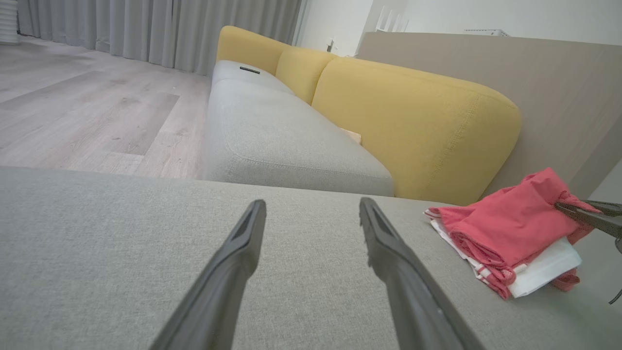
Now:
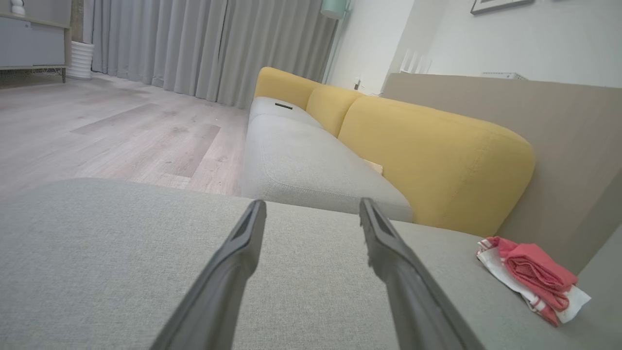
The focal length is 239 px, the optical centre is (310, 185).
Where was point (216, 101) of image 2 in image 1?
[174, 67]
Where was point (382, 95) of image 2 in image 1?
[357, 56]
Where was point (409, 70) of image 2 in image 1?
[385, 28]
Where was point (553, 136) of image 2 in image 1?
[540, 98]
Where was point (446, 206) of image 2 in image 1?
[430, 176]
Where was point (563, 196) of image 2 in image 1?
[548, 161]
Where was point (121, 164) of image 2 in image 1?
[57, 143]
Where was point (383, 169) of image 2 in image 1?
[361, 138]
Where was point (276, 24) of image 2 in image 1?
out of view
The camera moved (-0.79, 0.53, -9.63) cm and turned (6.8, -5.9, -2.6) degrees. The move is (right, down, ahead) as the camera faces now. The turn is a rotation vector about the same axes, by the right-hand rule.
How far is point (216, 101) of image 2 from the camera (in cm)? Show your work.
Same point in image 1: (174, 67)
Lens distortion: small
Without the rotation = (174, 67) rotated by (-6.8, 5.9, 2.6) degrees = (215, 100)
Shift in x = 215 - 216 = -1 px, too small to triangulate
Depth ≈ 341.6 cm
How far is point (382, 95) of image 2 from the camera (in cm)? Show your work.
Same point in image 1: (357, 56)
Lens distortion: small
Without the rotation = (357, 56) rotated by (-6.8, 5.9, 2.6) degrees = (385, 90)
Shift in y = 90 - 95 = -5 px, too small to triangulate
Depth ≈ 191.7 cm
